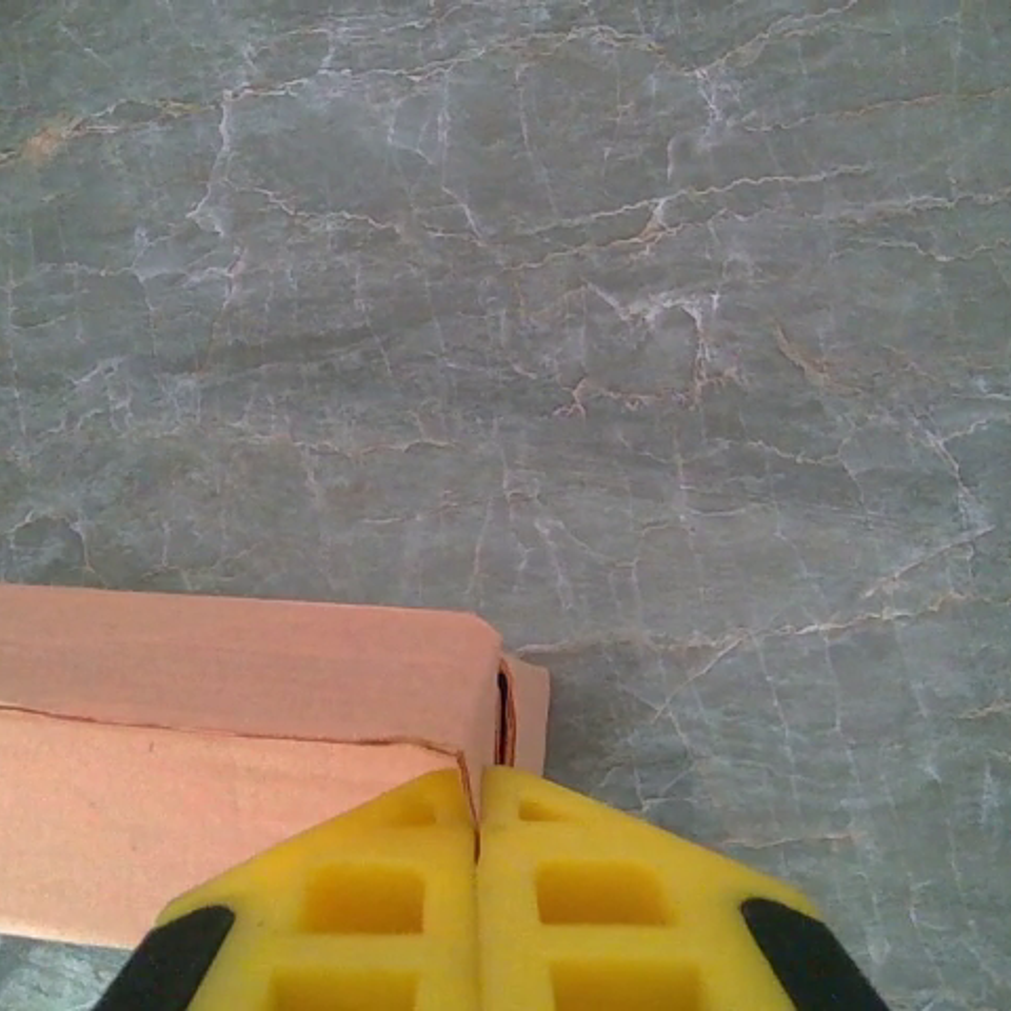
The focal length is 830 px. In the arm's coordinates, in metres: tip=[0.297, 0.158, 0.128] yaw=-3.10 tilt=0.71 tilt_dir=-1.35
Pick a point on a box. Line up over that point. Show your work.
Box: pixel (32, 759)
Spot straight below the gripper: (549, 752)
Offset right in the picture ≈ -0.059 m
Offset up in the picture ≈ 0.004 m
Picture right, in the arm's axes = (cos(yaw), sin(yaw)) = (cos(-3.10), sin(-3.10)) = (-0.999, -0.042)
Picture up, in the arm's axes = (-sin(yaw), cos(yaw)) = (0.042, -0.999)
Move = offset right × picture right + offset up × picture up = -0.059 × (-0.999, -0.042) + 0.004 × (0.042, -0.999) = (0.059, -0.002) m
Target = tip + move = (0.297, 0.158) + (0.059, -0.002) = (0.356, 0.156) m
Distance to move = √(0.059² + (-0.002)²) = 0.059 m
Already lined up (within 0.02 m)? 0.059 ≥ 0.02, so no
